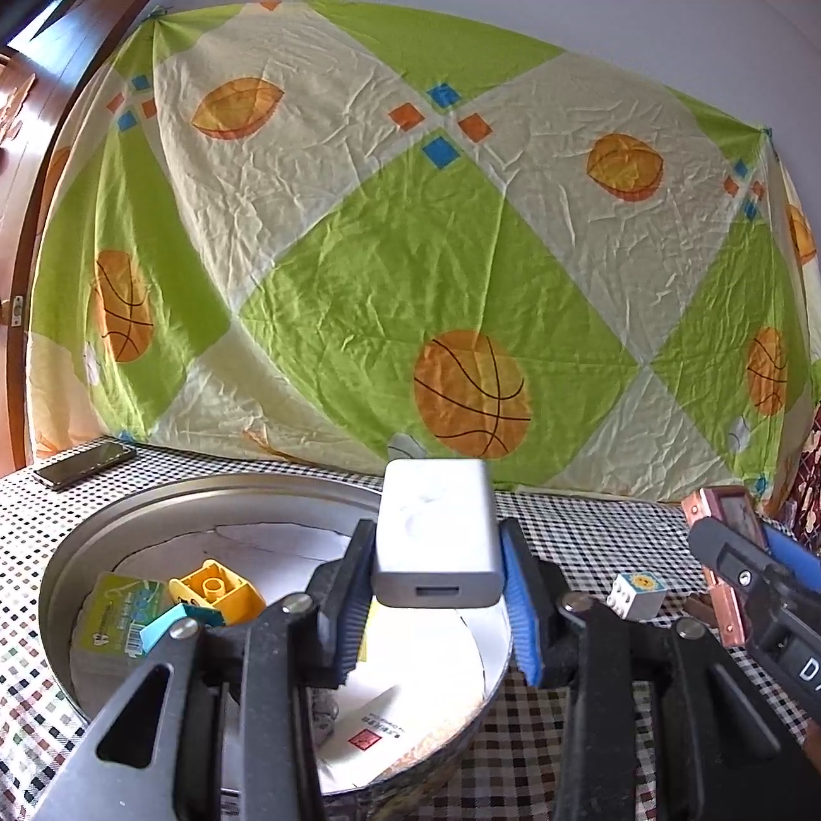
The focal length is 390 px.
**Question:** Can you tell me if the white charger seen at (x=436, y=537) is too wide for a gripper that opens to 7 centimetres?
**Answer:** no

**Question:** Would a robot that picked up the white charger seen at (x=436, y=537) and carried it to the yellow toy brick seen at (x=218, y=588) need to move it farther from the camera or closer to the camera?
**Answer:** farther

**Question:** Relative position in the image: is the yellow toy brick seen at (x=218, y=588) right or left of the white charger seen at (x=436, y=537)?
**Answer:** left

